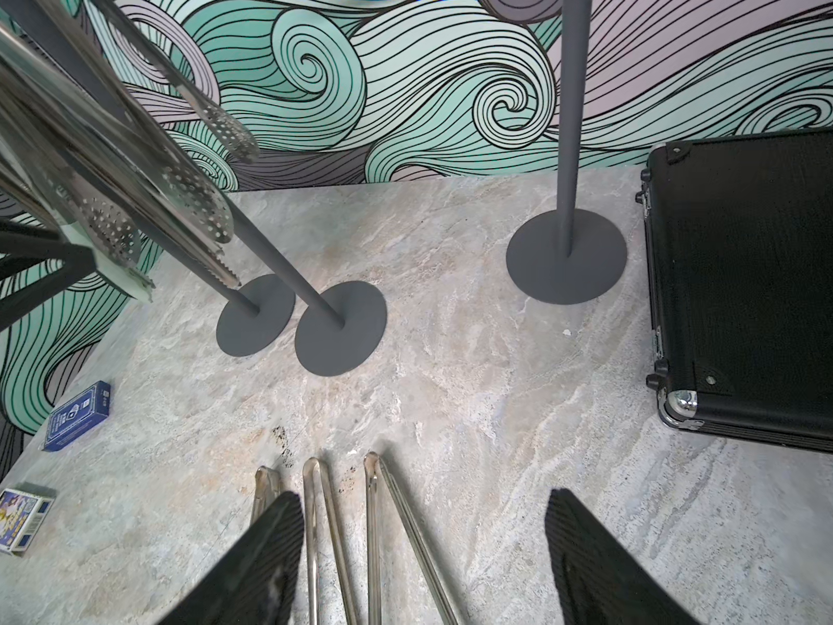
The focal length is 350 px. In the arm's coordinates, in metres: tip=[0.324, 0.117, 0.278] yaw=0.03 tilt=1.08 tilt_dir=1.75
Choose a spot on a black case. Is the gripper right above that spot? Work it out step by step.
Black case: pixel (777, 215)
Going straight down, the gripper lands at: (501, 550)
Gap right in the picture ≈ 0.298 m
Gap up in the picture ≈ 0.252 m
Picture right, in the arm's axes = (cos(yaw), sin(yaw)) = (cos(0.03), sin(0.03)) = (1.000, 0.030)
Picture up, in the arm's axes = (-sin(yaw), cos(yaw)) = (-0.030, 1.000)
Move = gap right · picture right + gap up · picture up = 0.298 · (1.000, 0.030) + 0.252 · (-0.030, 1.000) = (0.290, 0.261) m
Goal = tip + move = (0.324, 0.117) + (0.290, 0.261) = (0.614, 0.378) m
Distance to move = √(0.290² + 0.261²) = 0.390 m
Lined up (within 0.02 m)? 0.390 ≥ 0.02, so no
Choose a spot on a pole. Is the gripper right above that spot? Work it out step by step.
Pole: pixel (572, 72)
Going straight down, the gripper lands at: (501, 550)
Gap right in the picture ≈ 0.108 m
Gap up in the picture ≈ 0.289 m
Picture right, in the arm's axes = (cos(yaw), sin(yaw)) = (cos(0.03), sin(0.03)) = (1.000, 0.030)
Picture up, in the arm's axes = (-sin(yaw), cos(yaw)) = (-0.030, 1.000)
Move = gap right · picture right + gap up · picture up = 0.108 · (1.000, 0.030) + 0.289 · (-0.030, 1.000) = (0.099, 0.292) m
Goal = tip + move = (0.324, 0.117) + (0.099, 0.292) = (0.423, 0.409) m
Distance to move = √(0.099² + 0.292²) = 0.308 m
Lined up (within 0.02 m)? 0.308 ≥ 0.02, so no
